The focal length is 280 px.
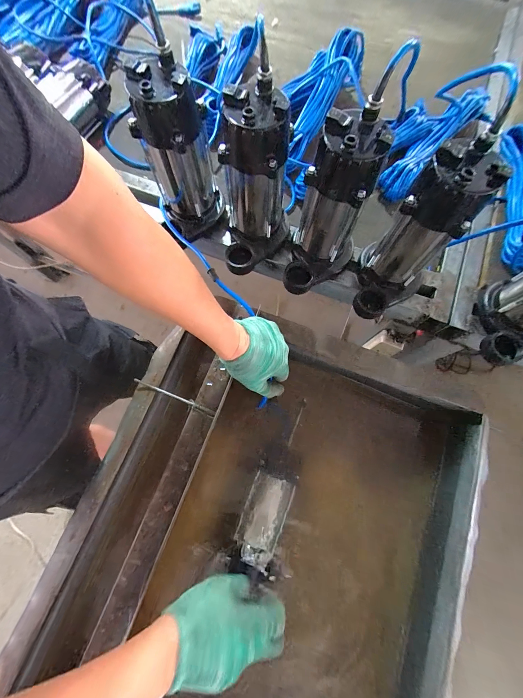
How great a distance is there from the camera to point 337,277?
54.3 cm

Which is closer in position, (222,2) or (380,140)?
(380,140)

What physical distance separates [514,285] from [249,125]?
1.650ft

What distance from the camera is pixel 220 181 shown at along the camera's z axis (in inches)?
24.41

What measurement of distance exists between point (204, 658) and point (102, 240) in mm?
433

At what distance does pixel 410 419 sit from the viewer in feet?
1.889

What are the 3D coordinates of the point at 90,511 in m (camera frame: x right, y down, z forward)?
(-0.266, 0.252, 0.430)

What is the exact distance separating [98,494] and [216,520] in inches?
8.11

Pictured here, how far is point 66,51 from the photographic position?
0.711 meters

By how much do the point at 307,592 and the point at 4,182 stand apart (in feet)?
2.349

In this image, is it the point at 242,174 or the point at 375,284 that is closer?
the point at 242,174

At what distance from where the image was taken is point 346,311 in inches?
45.90

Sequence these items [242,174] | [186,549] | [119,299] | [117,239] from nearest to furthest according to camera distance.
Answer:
[117,239] → [242,174] → [186,549] → [119,299]

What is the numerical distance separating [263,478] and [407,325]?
433 millimetres

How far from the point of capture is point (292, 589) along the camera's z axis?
1.745 feet

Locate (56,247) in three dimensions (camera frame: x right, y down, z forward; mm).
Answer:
(-181, -90, 244)

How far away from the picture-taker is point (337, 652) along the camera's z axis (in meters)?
0.474

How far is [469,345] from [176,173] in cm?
63.3

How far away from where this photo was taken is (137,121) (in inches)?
15.39

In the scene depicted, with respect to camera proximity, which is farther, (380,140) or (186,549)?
(186,549)

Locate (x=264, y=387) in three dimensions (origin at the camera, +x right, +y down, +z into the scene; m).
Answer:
(0.004, 0.062, 0.443)

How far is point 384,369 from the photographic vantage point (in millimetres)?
501

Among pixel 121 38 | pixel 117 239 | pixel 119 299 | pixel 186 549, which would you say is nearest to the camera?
pixel 117 239
